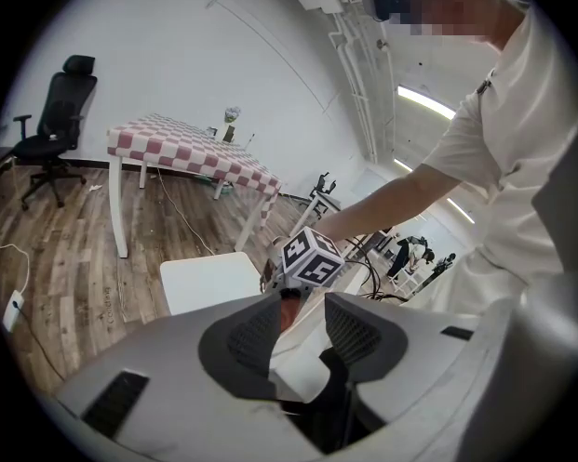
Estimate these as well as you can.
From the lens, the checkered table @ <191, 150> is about 49.1 centimetres away.
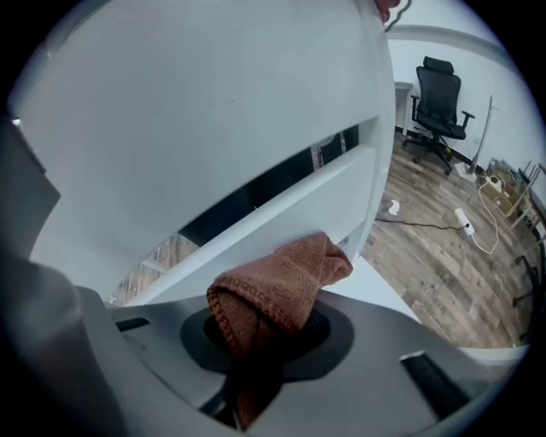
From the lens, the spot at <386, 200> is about 78.5 centimetres away.
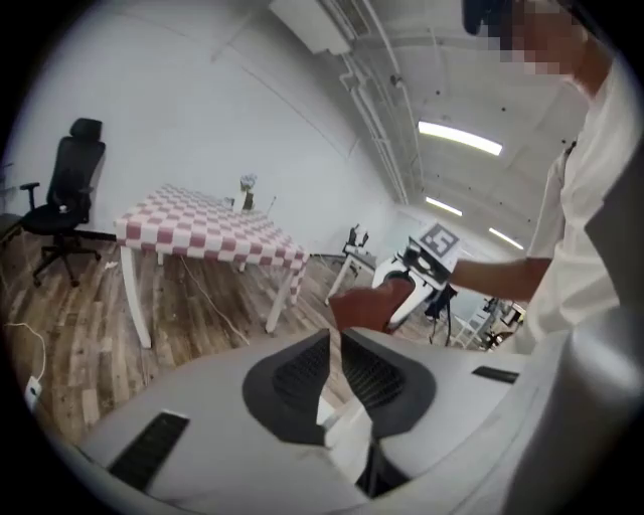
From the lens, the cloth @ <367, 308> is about 19.8 centimetres away.
